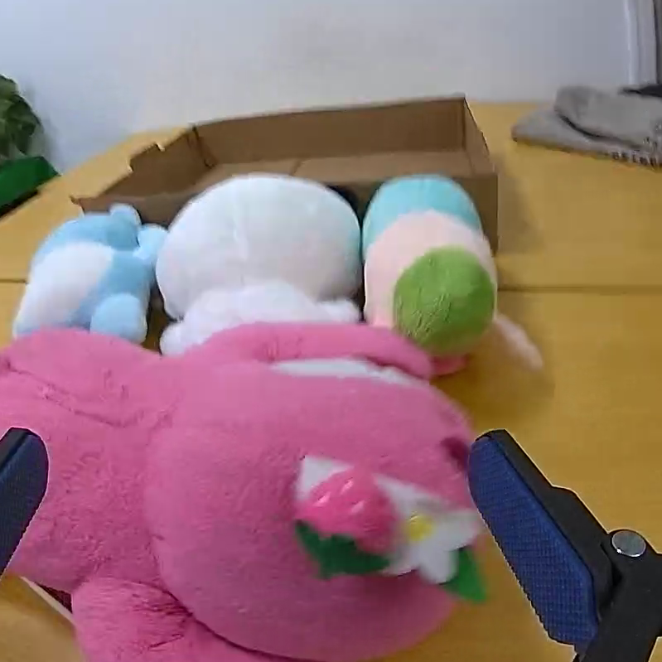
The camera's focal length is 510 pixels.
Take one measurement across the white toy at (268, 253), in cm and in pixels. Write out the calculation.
Actual size ≈ 15.9 cm
Endpoints: (156, 274), (360, 237)
Size in pixels = sqrt((360 - 156)^2 + (274 - 237)^2) = 207 px
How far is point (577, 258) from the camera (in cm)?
41.6
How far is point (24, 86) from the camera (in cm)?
139.0
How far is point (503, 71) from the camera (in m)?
0.96
